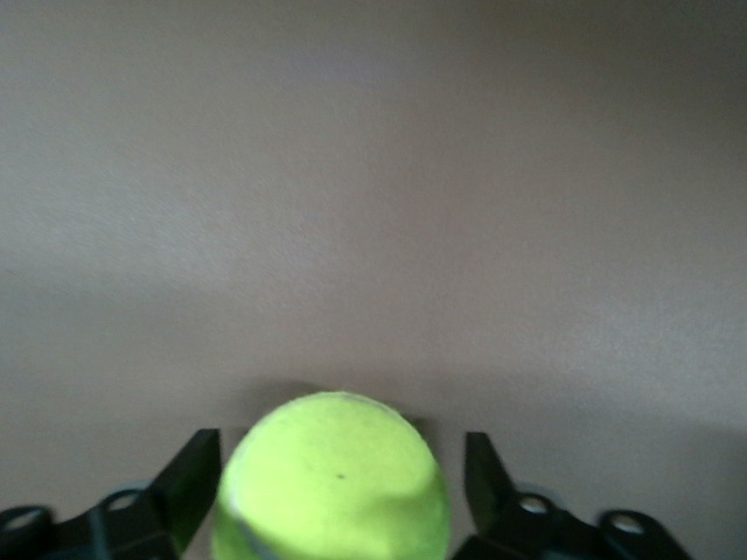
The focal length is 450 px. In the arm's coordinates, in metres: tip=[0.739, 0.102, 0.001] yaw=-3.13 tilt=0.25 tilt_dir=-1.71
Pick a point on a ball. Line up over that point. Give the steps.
Ball: pixel (333, 478)
Spot straight below the gripper: (346, 446)
Gap right in the image: about -0.003 m
Gap up in the image: about 0.001 m
Image right, in the arm's axes = (cos(yaw), sin(yaw)) = (cos(-3.13), sin(-3.13)) = (-1.000, -0.012)
Image up, in the arm's axes = (-sin(yaw), cos(yaw)) = (0.012, -1.000)
Move = gap right * image right + gap up * image up = -0.003 * (-1.000, -0.012) + 0.001 * (0.012, -1.000) = (0.003, -0.001) m
Target = tip + move = (0.739, 0.102) + (0.003, -0.001) = (0.742, 0.101) m
Distance to move = sqrt(0.003^2 + (-0.001)^2) = 0.003 m
Lined up already (within 0.02 m)? 0.003 < 0.02, so yes
